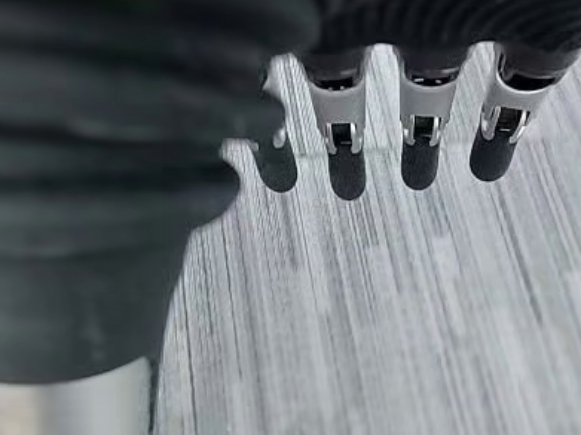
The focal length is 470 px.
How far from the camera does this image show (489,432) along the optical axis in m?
0.581

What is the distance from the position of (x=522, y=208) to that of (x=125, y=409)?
77.3 centimetres

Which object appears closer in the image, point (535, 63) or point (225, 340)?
point (535, 63)

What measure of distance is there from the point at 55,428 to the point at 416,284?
0.649 m

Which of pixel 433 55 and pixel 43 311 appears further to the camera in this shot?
pixel 433 55

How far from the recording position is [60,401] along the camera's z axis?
0.063 m

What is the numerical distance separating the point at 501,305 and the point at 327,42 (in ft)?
2.195

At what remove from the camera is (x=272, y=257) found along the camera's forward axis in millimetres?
685

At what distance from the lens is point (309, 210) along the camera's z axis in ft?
2.363

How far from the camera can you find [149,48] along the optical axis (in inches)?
2.06

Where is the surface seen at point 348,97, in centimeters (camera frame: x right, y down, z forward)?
(1.8, -3.6, 15.2)

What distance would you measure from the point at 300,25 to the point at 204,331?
1.997 feet

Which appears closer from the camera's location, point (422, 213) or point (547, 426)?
point (547, 426)

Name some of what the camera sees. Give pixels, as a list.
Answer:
- grey floor (473, 403)

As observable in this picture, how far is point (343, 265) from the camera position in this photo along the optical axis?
682mm

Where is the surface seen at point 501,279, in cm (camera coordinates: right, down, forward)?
(31.7, 9.2, 67.9)

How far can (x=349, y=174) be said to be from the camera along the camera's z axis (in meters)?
0.197

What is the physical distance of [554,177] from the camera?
76.2 centimetres
